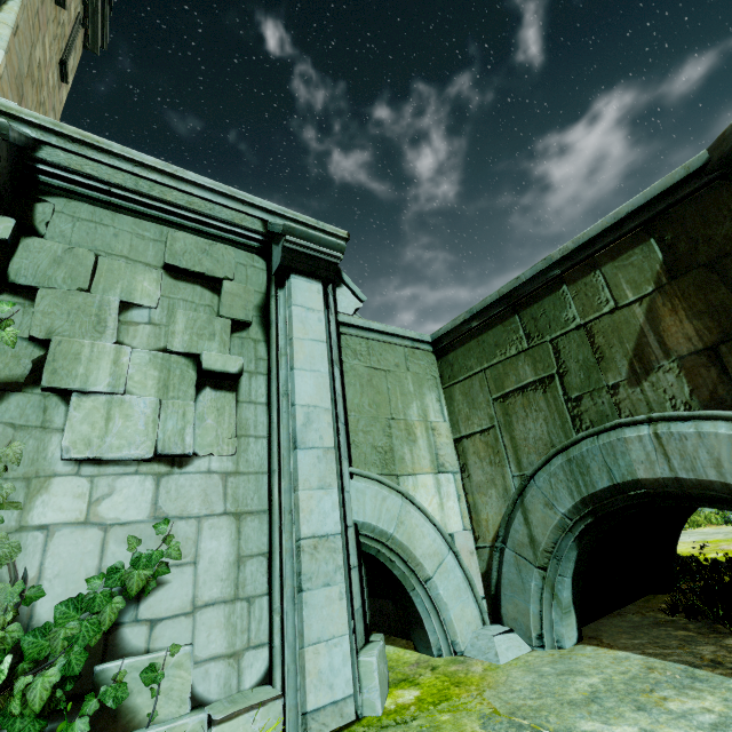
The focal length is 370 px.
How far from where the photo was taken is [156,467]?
357 centimetres

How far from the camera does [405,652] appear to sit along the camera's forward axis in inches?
199

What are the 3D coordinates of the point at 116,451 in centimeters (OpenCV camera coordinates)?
(-230, 79, 337)

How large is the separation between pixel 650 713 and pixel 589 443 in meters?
2.40

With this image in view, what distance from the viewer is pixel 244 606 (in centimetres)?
352

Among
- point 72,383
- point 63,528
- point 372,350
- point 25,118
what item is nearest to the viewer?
point 63,528

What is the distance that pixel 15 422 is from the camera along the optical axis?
313 centimetres

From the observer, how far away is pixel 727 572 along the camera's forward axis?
6.26 meters

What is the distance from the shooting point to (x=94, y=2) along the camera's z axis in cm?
947

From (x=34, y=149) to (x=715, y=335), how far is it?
7322 mm

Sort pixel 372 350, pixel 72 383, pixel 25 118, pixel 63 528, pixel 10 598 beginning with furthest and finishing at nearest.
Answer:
pixel 372 350 > pixel 25 118 > pixel 72 383 > pixel 63 528 > pixel 10 598

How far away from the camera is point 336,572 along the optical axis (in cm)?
372

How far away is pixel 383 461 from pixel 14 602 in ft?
12.9

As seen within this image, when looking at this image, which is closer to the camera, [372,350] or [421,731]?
[421,731]

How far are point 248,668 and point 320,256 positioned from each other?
4.60 meters

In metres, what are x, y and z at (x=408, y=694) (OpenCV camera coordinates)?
(0.45, 3.43, 3.82)

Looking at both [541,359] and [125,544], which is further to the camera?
[541,359]

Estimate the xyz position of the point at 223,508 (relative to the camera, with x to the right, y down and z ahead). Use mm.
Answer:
(-1456, 1456, 3742)

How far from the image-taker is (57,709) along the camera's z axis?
2.65m

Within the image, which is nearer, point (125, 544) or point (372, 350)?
point (125, 544)

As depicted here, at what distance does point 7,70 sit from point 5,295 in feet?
12.4

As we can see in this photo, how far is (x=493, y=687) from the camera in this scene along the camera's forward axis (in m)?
3.74

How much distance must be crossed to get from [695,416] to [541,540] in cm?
228
